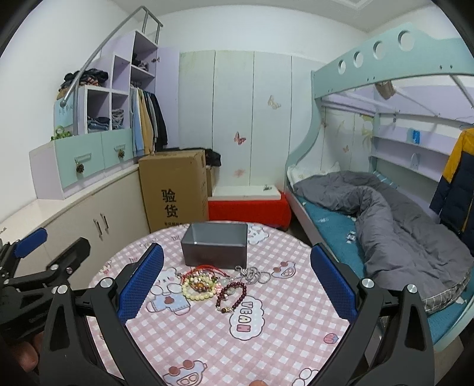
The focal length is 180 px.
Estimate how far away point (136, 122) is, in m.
1.186
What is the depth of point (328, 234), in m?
0.980
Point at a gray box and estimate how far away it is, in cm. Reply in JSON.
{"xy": [215, 248], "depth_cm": 36.8}
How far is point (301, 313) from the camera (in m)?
0.263
